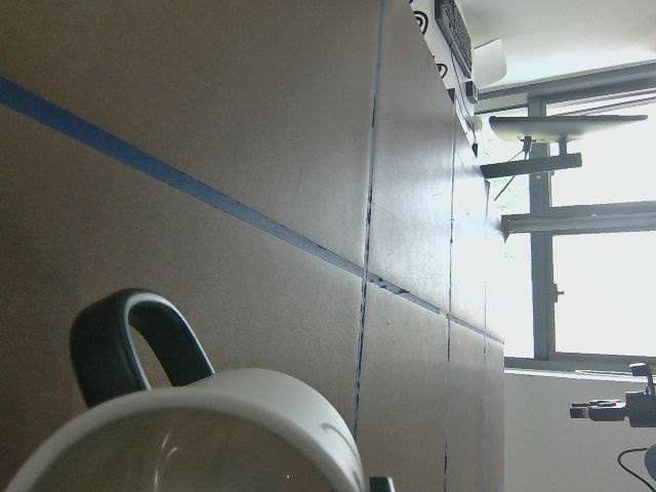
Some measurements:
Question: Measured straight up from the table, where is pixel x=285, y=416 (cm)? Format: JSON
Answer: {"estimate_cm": 11.4}

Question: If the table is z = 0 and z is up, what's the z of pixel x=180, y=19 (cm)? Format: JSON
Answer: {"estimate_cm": 0.0}

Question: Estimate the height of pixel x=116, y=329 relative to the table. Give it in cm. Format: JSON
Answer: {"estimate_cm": 6.7}

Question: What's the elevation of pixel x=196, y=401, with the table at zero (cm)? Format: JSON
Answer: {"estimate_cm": 9.7}

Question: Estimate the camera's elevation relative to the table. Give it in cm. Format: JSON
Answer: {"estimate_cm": 18.4}

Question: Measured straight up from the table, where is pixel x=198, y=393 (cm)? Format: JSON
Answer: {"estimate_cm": 9.7}

